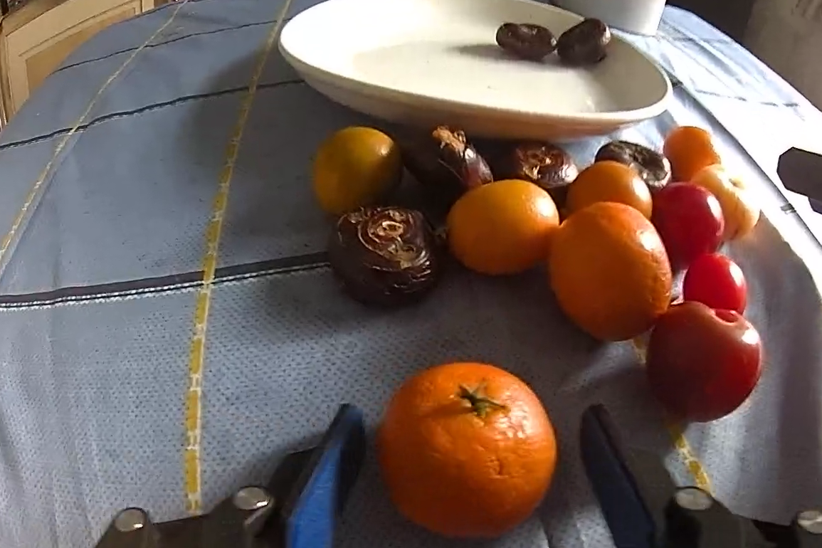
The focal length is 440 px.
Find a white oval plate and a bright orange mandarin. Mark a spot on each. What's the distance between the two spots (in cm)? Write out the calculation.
White oval plate: pixel (415, 56), depth ≈ 26.6 cm
Bright orange mandarin: pixel (467, 441), depth ≈ 9.3 cm
Offset in the image plane ≈ 20.5 cm
Depth offset = 26.6 - 9.3 = 17.3 cm
Distance = √(offset in the image plane² + depth offset²) = √(20.5² + 17.3²) = 26.8 cm
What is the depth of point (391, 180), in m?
0.161
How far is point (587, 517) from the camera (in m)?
0.115
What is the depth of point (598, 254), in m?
0.129
